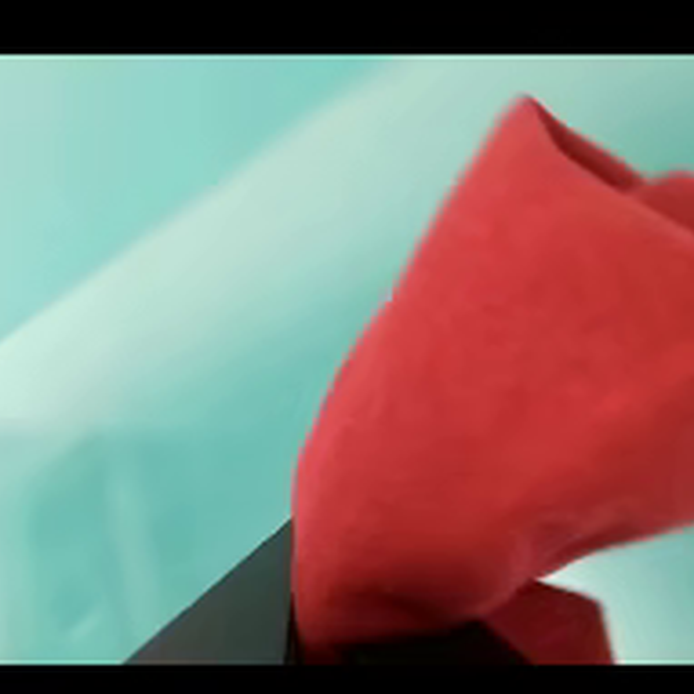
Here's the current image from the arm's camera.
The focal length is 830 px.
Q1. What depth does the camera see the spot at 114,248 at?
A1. It's about 66.6 cm away.

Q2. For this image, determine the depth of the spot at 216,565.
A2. Somewhere near 58.2 cm.

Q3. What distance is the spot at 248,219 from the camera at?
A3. Approximately 60.7 cm.

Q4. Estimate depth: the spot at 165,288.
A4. 63.8 cm from the camera.

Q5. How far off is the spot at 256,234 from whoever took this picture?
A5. Around 60.3 cm.

